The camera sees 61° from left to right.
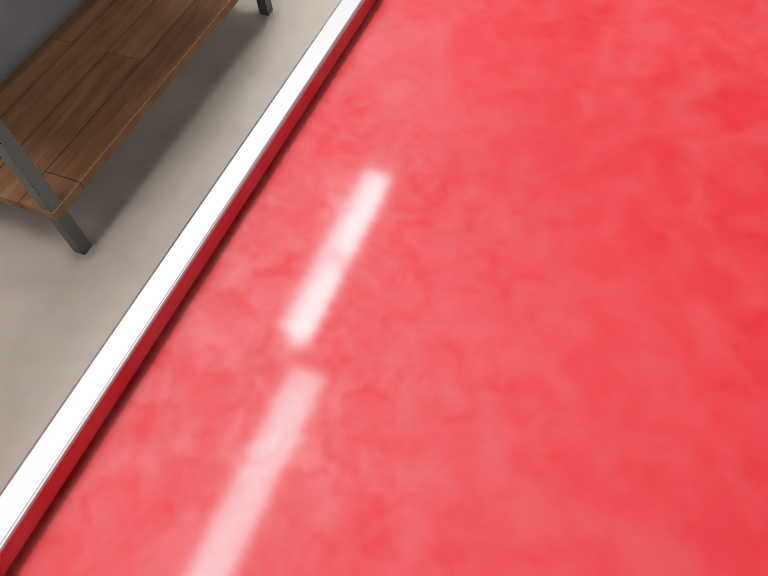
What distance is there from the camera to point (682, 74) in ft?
2.450

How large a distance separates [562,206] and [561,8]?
1.056ft

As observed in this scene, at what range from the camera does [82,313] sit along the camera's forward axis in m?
1.620

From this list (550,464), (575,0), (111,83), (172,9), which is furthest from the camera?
(172,9)

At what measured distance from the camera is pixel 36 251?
1731 millimetres

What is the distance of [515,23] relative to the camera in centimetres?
81.0

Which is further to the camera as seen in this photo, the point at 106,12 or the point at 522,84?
the point at 106,12

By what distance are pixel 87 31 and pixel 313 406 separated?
1825mm

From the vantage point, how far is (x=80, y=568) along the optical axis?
0.491m

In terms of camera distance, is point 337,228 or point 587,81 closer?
point 337,228

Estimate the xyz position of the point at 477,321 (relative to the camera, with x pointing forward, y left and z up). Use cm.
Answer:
(58.8, -8.4, -3.0)

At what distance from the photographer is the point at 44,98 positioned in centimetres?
178.5

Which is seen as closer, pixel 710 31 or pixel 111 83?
pixel 710 31

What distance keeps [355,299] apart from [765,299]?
370 millimetres

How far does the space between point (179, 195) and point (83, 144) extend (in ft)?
0.884

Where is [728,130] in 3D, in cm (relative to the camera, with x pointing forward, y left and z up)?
(69.7, -36.9, 16.9)

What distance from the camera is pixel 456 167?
0.688 m

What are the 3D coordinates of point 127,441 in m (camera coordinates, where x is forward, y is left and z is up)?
(0.543, 0.214, -0.128)

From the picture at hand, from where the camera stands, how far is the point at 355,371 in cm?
56.7

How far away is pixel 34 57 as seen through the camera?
6.174 feet

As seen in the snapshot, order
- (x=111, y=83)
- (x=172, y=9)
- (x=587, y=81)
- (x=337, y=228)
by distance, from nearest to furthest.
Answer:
(x=337, y=228)
(x=587, y=81)
(x=111, y=83)
(x=172, y=9)

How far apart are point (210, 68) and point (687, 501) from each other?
6.505 feet

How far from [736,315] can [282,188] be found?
0.451m
